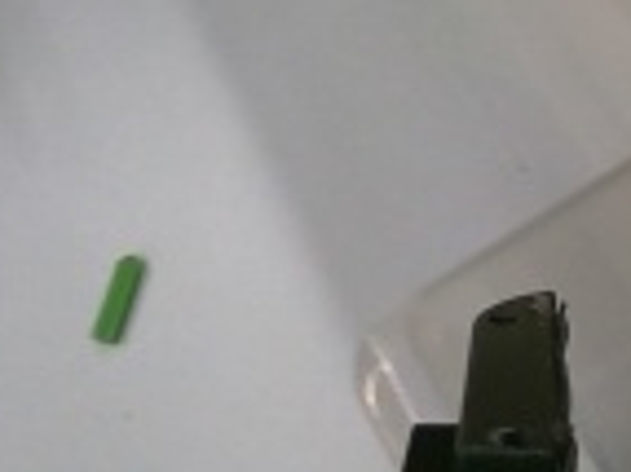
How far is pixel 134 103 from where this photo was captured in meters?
0.316

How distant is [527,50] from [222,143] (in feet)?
0.307

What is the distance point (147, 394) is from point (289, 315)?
44 millimetres

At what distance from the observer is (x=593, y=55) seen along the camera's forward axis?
10.38 inches

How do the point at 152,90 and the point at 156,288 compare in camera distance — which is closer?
the point at 156,288

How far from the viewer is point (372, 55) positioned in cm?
29.1

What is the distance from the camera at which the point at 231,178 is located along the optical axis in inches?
11.43

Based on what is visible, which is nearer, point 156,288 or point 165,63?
point 156,288

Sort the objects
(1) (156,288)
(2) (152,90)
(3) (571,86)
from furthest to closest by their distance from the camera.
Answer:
1. (2) (152,90)
2. (1) (156,288)
3. (3) (571,86)

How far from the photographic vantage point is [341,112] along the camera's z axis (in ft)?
0.939

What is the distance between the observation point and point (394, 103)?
0.281 meters

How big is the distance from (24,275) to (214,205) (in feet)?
0.198

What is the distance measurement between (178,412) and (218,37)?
119mm

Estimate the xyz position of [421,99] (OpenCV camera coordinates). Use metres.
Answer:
(0.031, -0.039, 0.278)

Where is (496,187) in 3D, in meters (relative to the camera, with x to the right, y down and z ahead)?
(0.049, -0.013, 0.258)

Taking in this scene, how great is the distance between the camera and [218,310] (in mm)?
274

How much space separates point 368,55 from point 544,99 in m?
0.057

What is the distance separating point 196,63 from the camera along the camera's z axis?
0.314m

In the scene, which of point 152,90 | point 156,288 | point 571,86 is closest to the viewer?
point 571,86

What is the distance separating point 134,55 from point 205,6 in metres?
0.027

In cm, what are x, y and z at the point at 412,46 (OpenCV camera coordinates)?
(3.0, -5.6, 28.7)

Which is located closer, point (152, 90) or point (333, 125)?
point (333, 125)

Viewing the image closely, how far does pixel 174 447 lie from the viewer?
0.261 metres
